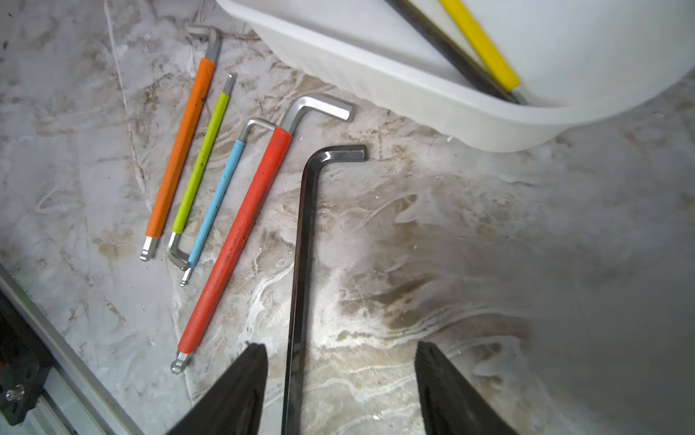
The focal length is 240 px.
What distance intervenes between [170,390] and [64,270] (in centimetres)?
18.4

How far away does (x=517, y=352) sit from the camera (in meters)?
0.137

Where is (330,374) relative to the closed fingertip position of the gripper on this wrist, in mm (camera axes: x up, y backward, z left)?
(-50, -71, 9)

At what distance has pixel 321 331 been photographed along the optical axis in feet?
0.563

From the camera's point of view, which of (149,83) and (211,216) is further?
(149,83)

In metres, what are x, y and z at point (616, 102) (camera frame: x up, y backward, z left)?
(0.037, -0.085, -0.096)

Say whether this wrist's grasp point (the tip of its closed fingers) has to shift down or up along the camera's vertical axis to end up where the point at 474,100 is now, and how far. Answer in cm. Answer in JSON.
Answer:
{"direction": "up", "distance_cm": 9.3}

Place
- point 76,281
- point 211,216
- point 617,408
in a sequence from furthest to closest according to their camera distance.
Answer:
point 76,281 → point 211,216 → point 617,408

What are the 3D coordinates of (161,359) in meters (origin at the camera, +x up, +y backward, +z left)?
(-0.115, -0.210, 0.156)

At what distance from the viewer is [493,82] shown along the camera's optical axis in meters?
0.147

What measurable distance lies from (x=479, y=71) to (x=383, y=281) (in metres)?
0.136

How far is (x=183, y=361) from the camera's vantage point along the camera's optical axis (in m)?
0.192

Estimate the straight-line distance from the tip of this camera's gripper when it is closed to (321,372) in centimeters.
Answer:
9.0

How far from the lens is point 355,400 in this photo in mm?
160

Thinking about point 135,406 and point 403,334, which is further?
point 135,406

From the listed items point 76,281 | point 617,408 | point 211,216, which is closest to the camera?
point 617,408

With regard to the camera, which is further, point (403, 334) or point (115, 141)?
point (115, 141)

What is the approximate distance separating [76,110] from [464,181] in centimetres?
42.4

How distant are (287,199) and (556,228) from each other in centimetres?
17.4

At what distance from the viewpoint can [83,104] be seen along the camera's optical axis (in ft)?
0.935

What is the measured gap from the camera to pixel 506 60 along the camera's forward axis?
152 millimetres

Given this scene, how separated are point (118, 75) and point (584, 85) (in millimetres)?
417

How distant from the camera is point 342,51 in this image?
0.117m

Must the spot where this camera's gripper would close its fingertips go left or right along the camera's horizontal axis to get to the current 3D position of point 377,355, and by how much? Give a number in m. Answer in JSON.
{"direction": "right", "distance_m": 0.022}

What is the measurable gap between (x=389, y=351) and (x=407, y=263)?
0.176ft

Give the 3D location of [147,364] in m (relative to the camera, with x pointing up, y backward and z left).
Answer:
(-0.121, -0.214, 0.172)

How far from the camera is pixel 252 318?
7.44 inches
